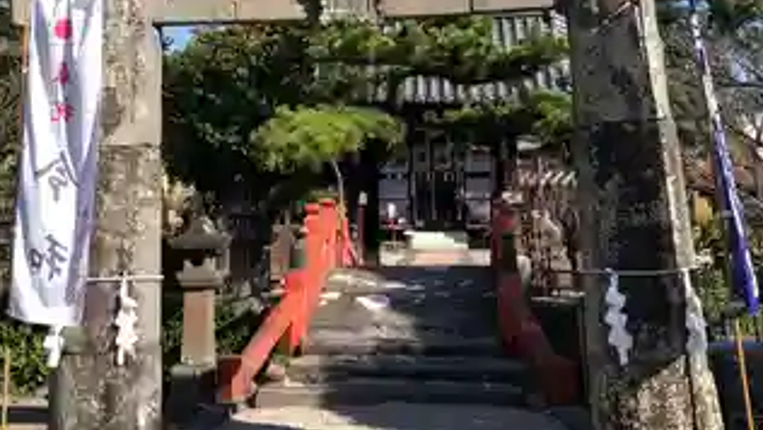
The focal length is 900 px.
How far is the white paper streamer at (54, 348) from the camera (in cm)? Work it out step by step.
Endpoints: (58, 326), (49, 369)
True size ~ 31.0 cm
Size in pixels = sqrt((58 - 49)**2 + (369 - 326)**2) = 44 px
Depth = focal length * true size / size in pixels = 900 * 31.0 / 44 = 634.1 cm
